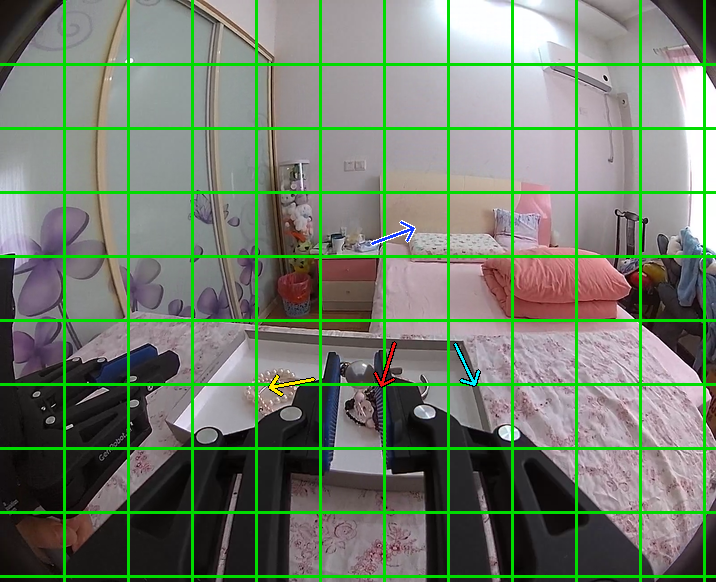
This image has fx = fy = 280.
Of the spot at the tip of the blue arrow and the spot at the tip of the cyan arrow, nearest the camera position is the spot at the tip of the cyan arrow.
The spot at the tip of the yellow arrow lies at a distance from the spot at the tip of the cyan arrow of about 248 mm.
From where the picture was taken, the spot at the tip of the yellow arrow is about 326 mm away.
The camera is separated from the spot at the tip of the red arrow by 94 mm.
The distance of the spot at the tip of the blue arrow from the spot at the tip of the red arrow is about 2133 mm.
